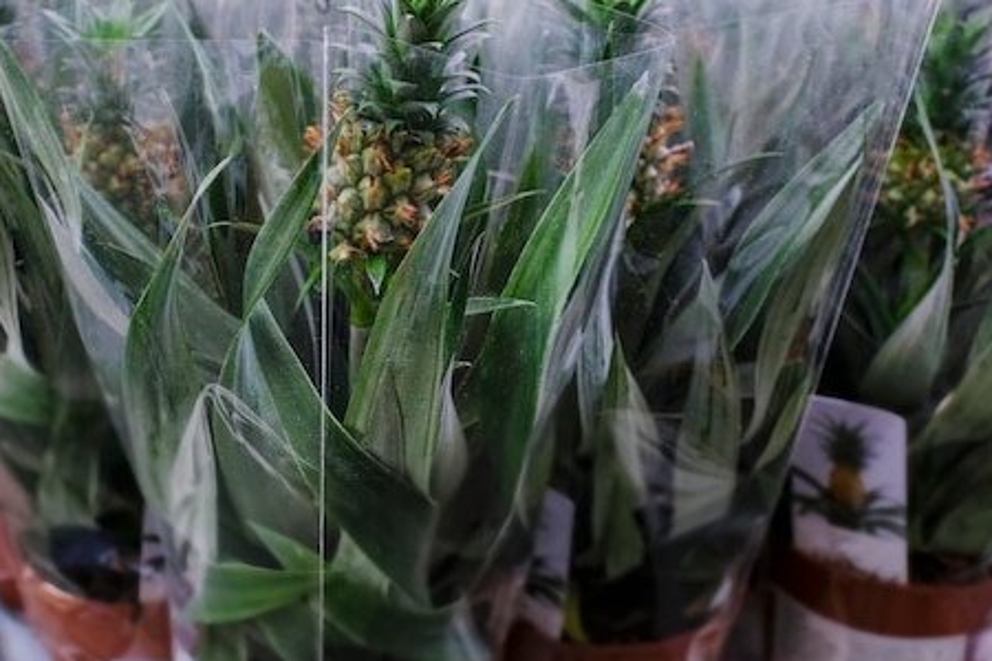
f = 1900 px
**Can you estimate how wide the pineapple label sticker at (852, 488) actually is, in mm? No need to be exact. Write numbers in words.**
Sixty-two millimetres

**what is distance of the pineapple label sticker at (852, 488) to the camera
Answer in mm. No need to be exact. Write numbers in words.**
One thousand thirty-three millimetres

**Which lies at the greater depth: the small pineapple fruit at (397, 124) or the plastic tag at (550, 565)?**
The plastic tag

